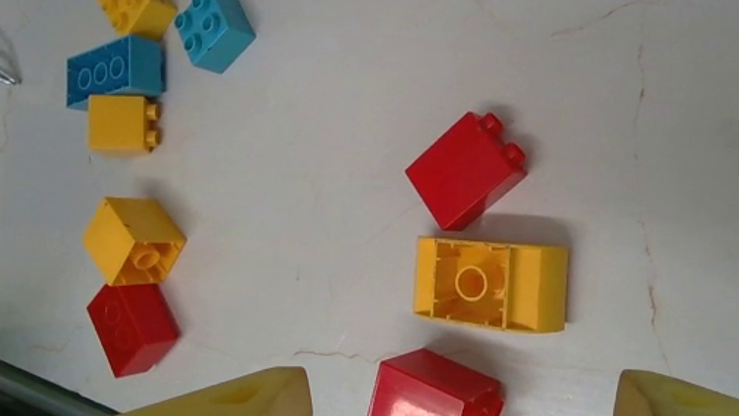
If the yellow lego at (493,281) were slid straight up to the top edge of the photo, would it still be in the left half?
no
Which way should I slide the picture under the crop box to centre the yellow lego at (493,281), left or right?
left
